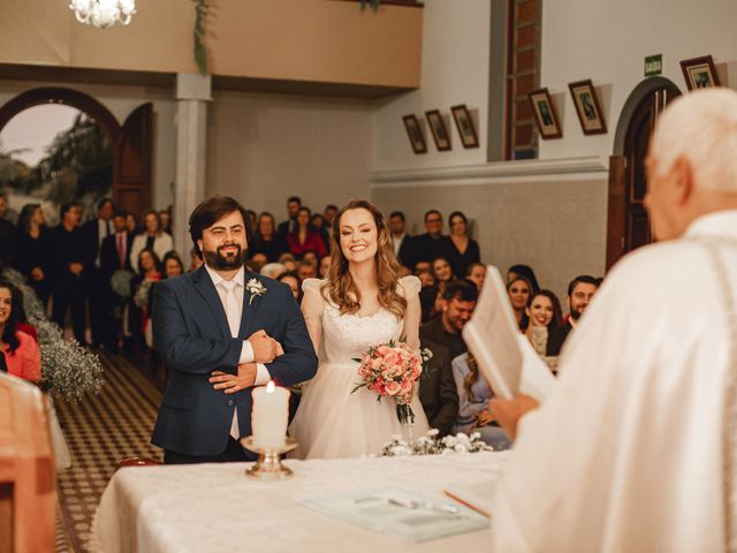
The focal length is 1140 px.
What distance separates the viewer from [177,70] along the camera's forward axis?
14867mm

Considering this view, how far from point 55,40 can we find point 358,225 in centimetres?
1049

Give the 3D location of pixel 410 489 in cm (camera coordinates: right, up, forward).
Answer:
(10, -52, 279)

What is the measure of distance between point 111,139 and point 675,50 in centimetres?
923

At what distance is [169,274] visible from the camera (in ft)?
41.7

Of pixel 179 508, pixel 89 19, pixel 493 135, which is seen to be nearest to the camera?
pixel 179 508

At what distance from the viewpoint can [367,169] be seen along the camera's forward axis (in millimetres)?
18172

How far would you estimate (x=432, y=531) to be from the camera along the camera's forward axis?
237 centimetres

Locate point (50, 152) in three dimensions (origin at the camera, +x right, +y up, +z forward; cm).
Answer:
(-476, 185, 1698)

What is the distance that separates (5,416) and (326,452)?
10.5ft

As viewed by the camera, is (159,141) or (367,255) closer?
(367,255)

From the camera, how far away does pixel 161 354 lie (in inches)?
167

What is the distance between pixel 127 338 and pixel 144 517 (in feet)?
40.6

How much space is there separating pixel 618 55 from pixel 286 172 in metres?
7.44

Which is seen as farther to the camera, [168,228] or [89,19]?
[168,228]

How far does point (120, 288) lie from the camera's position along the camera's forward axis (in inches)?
560

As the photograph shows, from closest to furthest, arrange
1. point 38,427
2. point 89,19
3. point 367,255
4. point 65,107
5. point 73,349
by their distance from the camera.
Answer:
point 38,427
point 367,255
point 73,349
point 89,19
point 65,107

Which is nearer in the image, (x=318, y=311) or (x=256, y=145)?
(x=318, y=311)

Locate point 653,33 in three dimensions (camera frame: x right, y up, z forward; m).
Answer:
(2.72, 2.32, 10.87)

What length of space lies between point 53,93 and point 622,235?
29.5 feet

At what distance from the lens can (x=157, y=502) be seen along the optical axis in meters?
2.59

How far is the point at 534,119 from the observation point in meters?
13.0

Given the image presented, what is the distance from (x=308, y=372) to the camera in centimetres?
442
